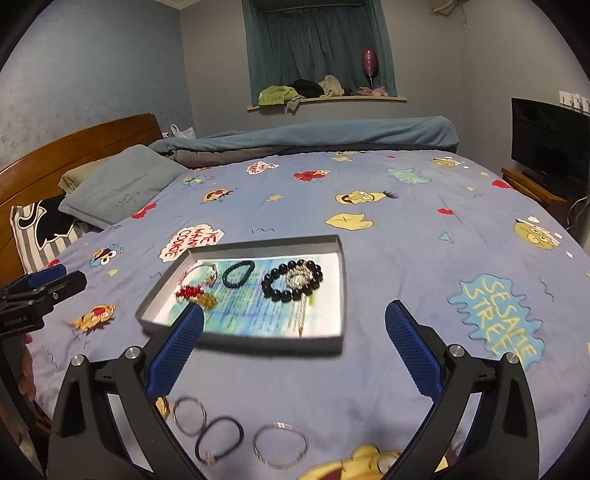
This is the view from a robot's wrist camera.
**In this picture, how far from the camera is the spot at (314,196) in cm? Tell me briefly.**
About 61.2 centimeters.

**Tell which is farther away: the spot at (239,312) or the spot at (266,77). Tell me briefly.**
Farther: the spot at (266,77)

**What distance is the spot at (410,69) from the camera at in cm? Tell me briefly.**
Maybe 153.1 centimeters.

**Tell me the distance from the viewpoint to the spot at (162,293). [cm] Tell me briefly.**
That's 33.9 centimeters.

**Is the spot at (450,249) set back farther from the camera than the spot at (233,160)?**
No.

